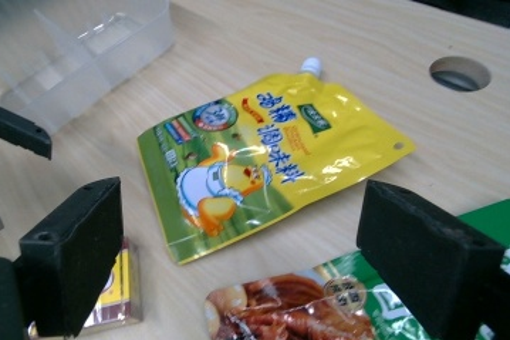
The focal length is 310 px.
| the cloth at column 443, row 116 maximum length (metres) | not visible |
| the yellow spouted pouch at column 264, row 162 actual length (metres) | 0.199 |
